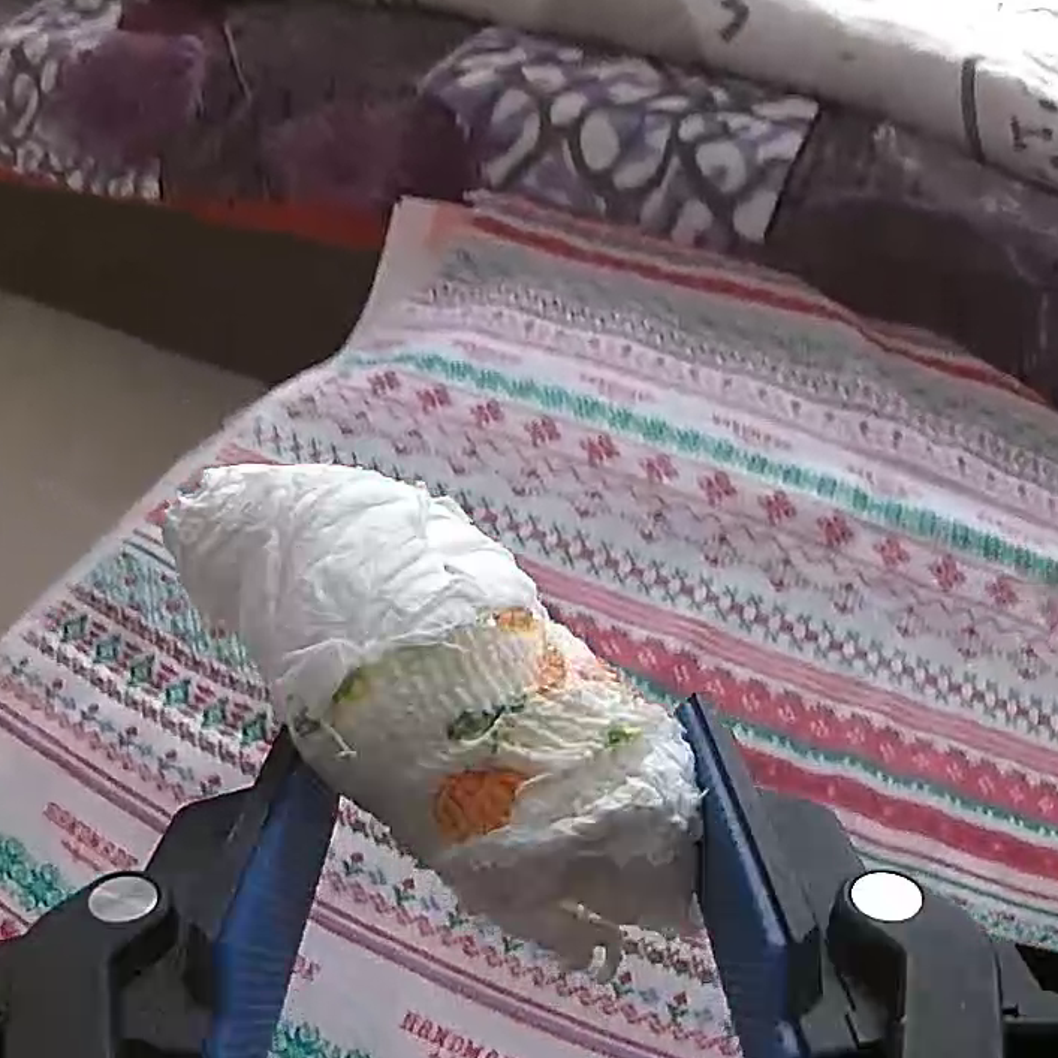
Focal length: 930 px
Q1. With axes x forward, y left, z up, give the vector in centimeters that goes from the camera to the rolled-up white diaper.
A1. (9.9, 0.8, -1.7)

